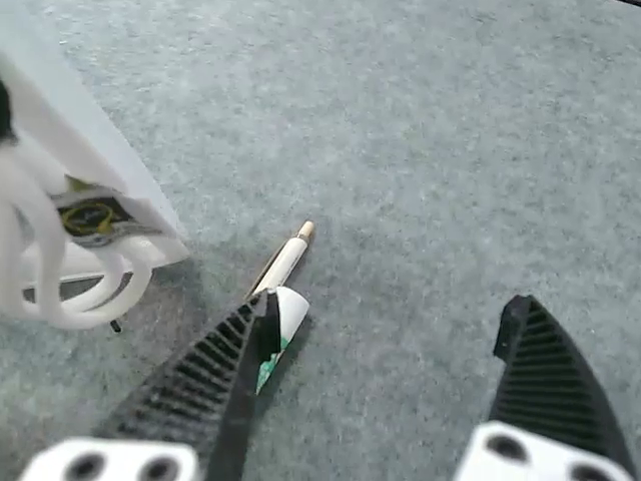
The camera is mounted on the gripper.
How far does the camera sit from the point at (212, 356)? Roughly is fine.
10 centimetres
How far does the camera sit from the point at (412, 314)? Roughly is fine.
23 centimetres
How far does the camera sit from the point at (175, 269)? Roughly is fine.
25 centimetres
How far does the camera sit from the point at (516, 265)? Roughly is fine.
25 centimetres
